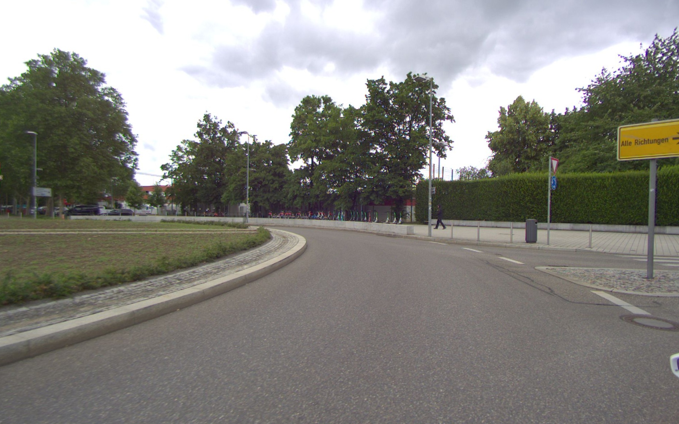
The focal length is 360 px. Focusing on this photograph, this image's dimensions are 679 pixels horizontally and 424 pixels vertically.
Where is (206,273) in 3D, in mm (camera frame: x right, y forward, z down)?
(-2443, 6555, 1090)

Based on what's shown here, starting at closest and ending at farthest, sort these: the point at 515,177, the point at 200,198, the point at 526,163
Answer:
the point at 515,177
the point at 526,163
the point at 200,198

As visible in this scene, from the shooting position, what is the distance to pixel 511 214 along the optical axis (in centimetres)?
2807

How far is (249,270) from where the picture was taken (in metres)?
6.87

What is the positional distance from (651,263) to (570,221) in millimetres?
16868

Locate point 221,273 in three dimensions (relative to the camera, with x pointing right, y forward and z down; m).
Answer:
(-2.13, 6.44, 1.06)

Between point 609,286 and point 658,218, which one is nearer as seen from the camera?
point 609,286

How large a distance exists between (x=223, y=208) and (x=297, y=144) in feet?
94.2

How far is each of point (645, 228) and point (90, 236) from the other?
2958 cm

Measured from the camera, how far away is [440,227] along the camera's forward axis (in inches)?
943

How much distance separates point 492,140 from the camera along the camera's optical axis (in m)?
41.9

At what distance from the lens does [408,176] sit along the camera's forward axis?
117ft

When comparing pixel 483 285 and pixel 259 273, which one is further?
pixel 259 273

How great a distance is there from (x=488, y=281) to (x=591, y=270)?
372 cm

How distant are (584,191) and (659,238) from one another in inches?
325

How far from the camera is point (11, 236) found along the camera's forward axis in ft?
30.7

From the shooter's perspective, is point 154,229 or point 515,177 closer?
point 154,229

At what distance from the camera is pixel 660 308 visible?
5.67 metres

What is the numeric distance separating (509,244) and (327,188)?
91.5 ft

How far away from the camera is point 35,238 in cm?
931

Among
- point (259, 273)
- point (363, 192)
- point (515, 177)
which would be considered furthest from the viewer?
point (363, 192)

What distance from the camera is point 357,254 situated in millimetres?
10661

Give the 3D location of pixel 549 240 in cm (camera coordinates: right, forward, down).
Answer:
(922, 1568, 122)
